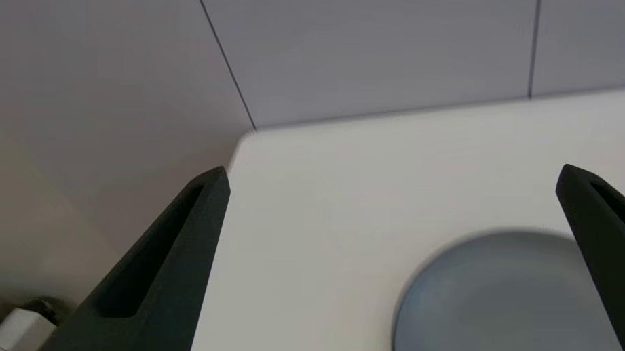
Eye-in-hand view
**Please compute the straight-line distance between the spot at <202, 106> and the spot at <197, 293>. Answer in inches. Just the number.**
23.3

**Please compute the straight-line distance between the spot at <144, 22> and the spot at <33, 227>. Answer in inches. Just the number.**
22.1

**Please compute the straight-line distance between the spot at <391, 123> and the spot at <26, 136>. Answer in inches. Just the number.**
22.5

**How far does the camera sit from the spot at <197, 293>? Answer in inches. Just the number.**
3.8

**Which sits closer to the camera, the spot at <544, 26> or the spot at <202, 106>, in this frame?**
spot at <544, 26>

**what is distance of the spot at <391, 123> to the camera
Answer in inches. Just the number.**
24.2

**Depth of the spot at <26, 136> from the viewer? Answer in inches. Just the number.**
29.3

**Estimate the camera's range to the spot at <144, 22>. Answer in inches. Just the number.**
22.8

